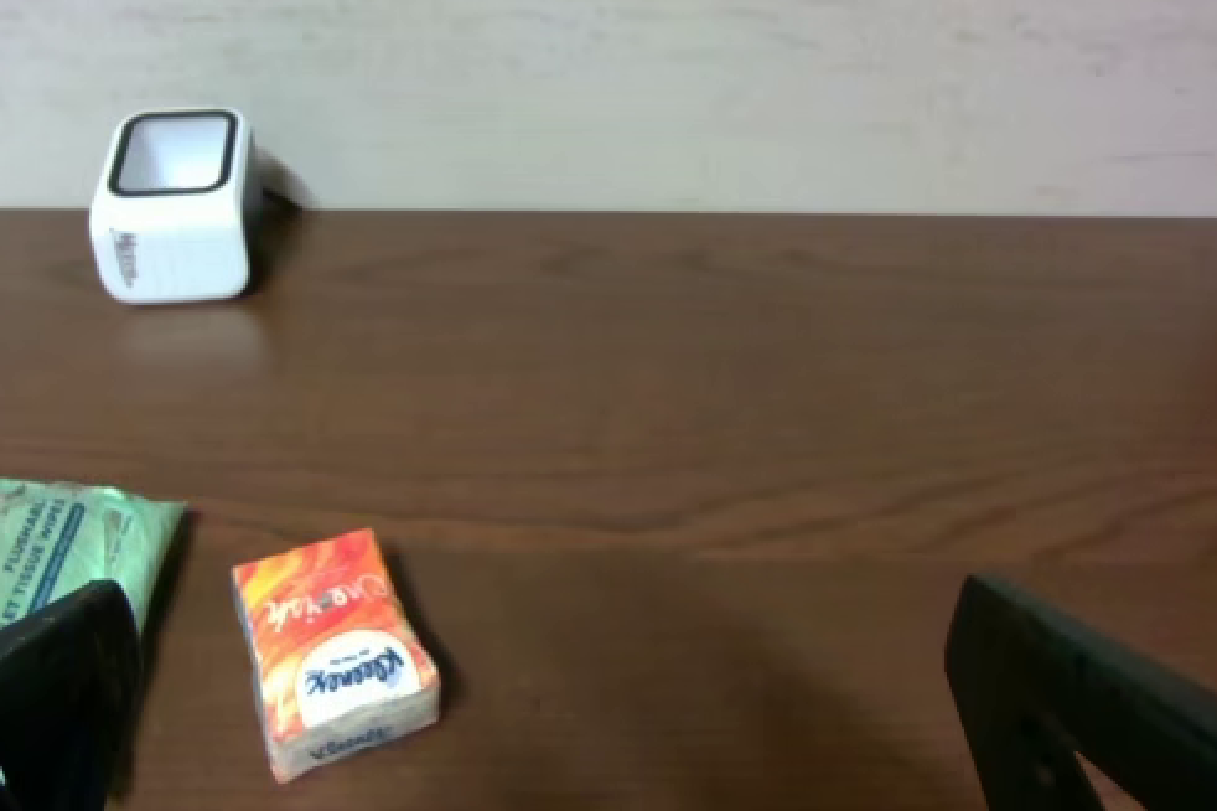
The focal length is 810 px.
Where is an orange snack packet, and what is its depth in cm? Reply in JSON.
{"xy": [345, 670], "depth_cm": 24.2}
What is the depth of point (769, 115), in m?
0.56
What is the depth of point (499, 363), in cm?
43.3
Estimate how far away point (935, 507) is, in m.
0.34
